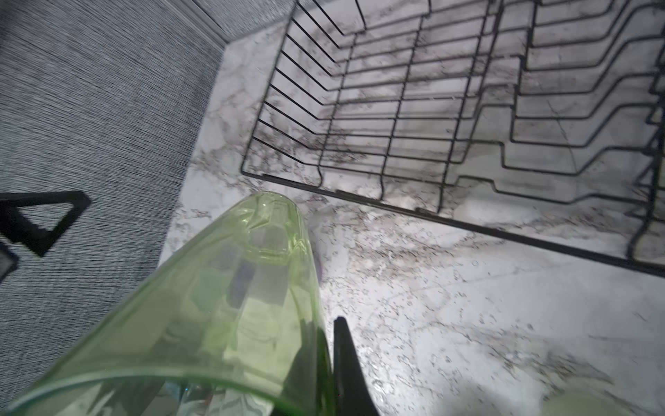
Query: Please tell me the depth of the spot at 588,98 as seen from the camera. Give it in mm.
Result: That's 233 mm.
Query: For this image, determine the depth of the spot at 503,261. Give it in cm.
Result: Maybe 24 cm.
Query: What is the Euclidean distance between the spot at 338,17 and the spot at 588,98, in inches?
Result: About 16 in, straight-line.
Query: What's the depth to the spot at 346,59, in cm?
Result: Roughly 43 cm.
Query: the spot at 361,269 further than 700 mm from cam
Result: no
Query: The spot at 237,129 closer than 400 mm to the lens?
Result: no
